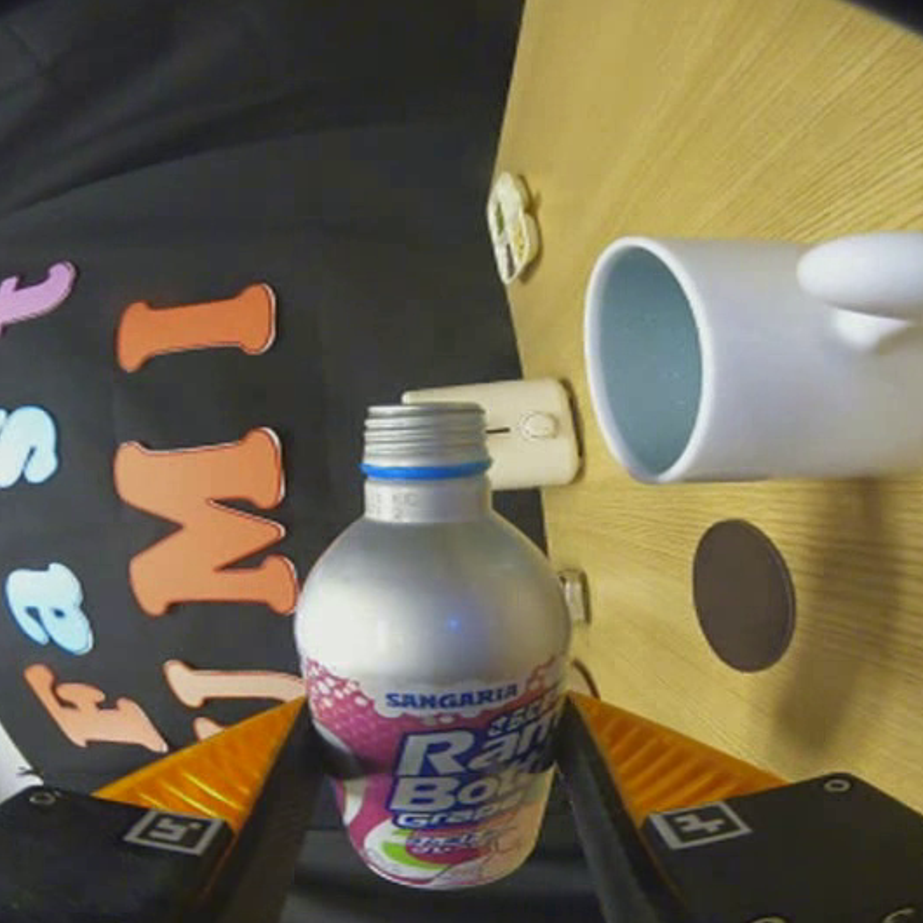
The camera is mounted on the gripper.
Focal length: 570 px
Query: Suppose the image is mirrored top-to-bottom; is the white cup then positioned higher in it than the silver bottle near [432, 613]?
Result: no
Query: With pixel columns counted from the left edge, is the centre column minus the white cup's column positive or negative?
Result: negative
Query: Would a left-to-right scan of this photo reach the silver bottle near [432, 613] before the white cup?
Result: yes
